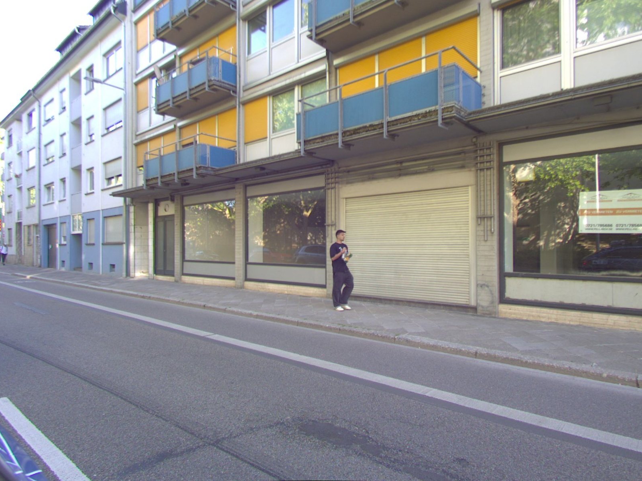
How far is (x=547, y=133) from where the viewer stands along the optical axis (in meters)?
7.34

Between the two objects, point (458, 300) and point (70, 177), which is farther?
point (70, 177)

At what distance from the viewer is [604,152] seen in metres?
6.83

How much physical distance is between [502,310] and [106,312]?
9.09 metres

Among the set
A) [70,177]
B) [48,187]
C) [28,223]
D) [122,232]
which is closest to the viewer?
[122,232]

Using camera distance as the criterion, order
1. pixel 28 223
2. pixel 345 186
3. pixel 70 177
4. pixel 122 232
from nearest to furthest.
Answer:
pixel 345 186 < pixel 122 232 < pixel 70 177 < pixel 28 223

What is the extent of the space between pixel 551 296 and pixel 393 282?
3.30 metres

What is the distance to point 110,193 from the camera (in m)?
20.1

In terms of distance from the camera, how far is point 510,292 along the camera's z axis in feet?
25.4

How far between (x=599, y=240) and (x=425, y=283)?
13.9 metres

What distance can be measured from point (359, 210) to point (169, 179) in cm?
697

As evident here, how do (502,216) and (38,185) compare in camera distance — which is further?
(38,185)

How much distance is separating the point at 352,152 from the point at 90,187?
19.1m

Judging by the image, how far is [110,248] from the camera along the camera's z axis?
20.1 meters

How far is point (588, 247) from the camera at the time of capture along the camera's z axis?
17.9 meters

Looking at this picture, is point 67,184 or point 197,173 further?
point 67,184

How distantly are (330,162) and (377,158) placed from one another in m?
1.40

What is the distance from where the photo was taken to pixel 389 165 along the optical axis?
31.1 feet

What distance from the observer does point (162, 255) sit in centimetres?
1669

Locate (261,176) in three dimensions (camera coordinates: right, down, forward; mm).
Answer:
(-1829, -1892, 12264)

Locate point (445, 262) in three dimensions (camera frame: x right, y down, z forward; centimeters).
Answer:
(267, 46, 861)

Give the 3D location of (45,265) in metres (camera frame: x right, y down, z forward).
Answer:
(-19.75, 1.72, 28.64)

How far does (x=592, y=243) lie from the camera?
17775 millimetres
